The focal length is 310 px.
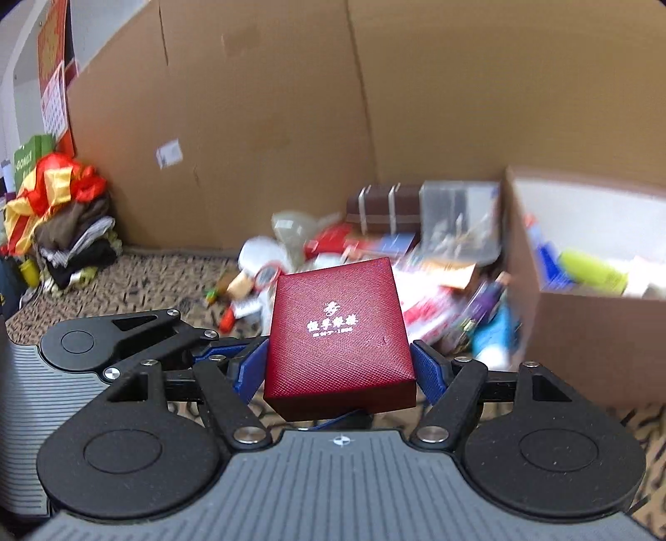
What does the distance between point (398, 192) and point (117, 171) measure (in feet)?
2.247

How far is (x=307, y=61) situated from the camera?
36.1cm

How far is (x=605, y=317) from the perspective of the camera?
13.7 centimetres

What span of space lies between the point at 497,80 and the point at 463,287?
25.5 cm

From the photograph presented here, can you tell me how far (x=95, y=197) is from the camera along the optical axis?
24.43 inches

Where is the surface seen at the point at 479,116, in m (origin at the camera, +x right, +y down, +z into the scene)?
(0.169, -0.190, 0.327)

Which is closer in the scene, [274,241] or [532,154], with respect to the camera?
[532,154]

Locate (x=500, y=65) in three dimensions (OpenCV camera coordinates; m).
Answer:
(0.188, -0.245, 0.278)

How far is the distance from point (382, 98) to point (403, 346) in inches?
13.85

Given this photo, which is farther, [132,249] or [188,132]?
[132,249]

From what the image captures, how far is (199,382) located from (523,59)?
0.423 meters

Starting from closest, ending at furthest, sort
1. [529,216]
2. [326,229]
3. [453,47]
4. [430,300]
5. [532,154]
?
[430,300] < [453,47] < [532,154] < [529,216] < [326,229]

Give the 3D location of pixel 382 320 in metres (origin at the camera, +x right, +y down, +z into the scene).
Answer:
(0.017, 0.021, 0.129)

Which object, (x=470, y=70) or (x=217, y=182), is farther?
(x=217, y=182)

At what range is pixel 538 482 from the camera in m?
0.038

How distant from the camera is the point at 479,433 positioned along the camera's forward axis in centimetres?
5.3

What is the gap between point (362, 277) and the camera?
0.491ft

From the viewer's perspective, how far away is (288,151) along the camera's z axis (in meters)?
0.446

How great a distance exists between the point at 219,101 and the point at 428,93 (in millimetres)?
330

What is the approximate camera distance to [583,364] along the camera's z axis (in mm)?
160

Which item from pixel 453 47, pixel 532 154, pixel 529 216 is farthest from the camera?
pixel 529 216

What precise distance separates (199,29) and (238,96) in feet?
0.512

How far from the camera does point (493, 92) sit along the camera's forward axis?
301mm
